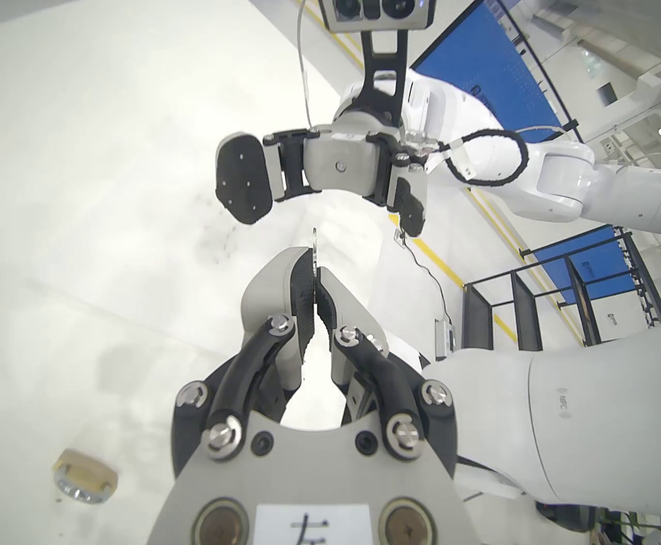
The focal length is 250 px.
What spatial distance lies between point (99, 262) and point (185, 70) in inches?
12.19

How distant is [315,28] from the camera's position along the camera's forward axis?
2.209m

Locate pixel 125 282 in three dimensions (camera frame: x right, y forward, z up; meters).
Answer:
(-0.185, 0.227, -0.008)

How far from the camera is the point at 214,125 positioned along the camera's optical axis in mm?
342

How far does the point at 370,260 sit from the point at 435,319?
1.642 m

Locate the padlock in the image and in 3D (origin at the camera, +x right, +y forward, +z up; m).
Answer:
(84, 480), at (-0.164, 0.151, -0.144)

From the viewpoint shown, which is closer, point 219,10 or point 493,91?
point 219,10

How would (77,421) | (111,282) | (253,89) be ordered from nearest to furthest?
1. (77,421)
2. (111,282)
3. (253,89)

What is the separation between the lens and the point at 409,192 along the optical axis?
0.536ft

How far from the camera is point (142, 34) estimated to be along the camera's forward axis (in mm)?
315

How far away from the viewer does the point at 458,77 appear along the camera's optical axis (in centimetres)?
239.1

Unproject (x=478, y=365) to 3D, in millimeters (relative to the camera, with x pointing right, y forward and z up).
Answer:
(283, 433, -164)

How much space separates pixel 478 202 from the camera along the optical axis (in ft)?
11.692

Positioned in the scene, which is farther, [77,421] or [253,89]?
[253,89]

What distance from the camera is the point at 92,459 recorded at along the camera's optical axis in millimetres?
176

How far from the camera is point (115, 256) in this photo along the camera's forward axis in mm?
228

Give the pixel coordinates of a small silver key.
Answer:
(314, 243)

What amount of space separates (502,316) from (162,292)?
3.450 meters

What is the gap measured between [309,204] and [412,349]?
83.4 centimetres
